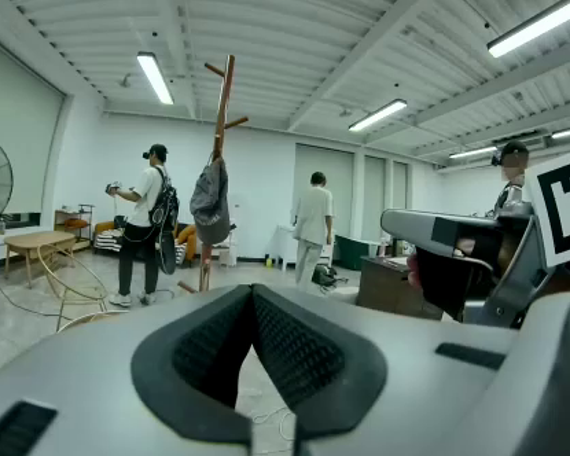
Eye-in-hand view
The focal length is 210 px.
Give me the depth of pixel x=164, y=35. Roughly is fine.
165 centimetres

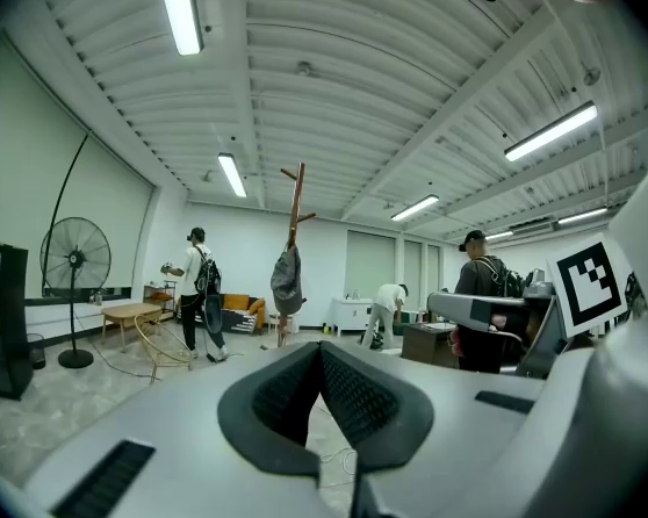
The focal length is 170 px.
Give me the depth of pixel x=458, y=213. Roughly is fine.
408 centimetres

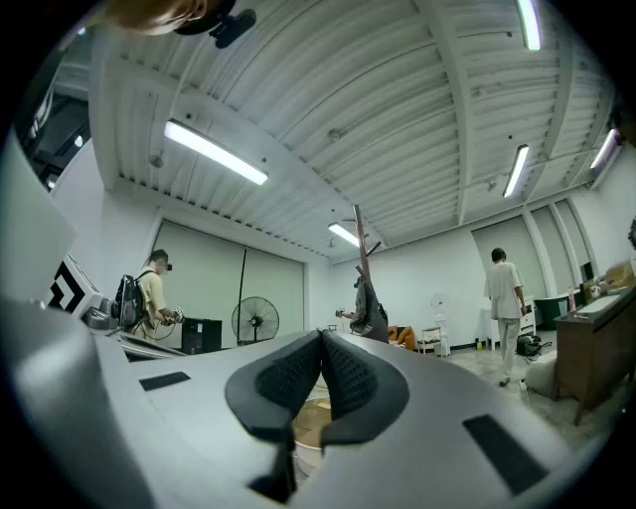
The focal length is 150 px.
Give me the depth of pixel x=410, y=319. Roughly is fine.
364 centimetres

